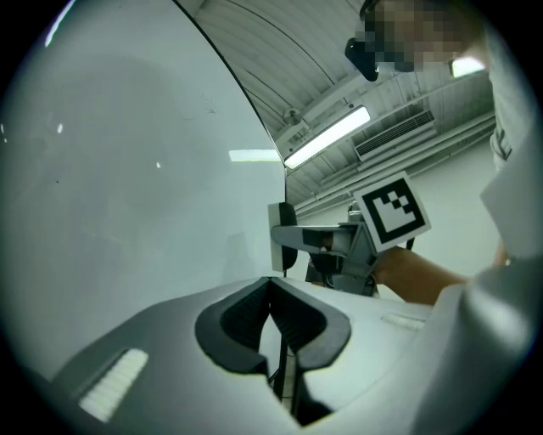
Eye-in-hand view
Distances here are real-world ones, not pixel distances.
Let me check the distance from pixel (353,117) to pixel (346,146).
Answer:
Approximately 62.8 cm.
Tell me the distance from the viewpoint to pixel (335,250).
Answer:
Approximately 13.6 cm.
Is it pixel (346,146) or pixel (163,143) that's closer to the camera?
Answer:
Pixel (163,143).
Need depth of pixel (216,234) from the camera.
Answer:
Approximately 18.8 cm.
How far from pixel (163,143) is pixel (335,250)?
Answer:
Approximately 24.4 cm.
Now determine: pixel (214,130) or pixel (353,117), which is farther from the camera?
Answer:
Pixel (353,117).
